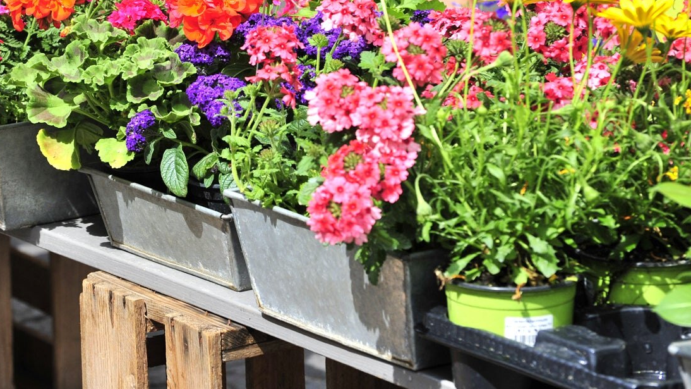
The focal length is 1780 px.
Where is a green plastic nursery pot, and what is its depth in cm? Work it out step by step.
Location: (509, 309)
Edges: (448, 306), (573, 309)
Size in pixels = √((573 - 448)² + (309 - 306)²) = 125 px
Real size ≈ 10.3 cm
Depth = focal length · real size / size in pixels = 1780 · 10.3 / 125 = 146.7 cm
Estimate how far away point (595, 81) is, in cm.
159.0
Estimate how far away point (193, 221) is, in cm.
170.1
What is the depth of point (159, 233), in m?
1.752
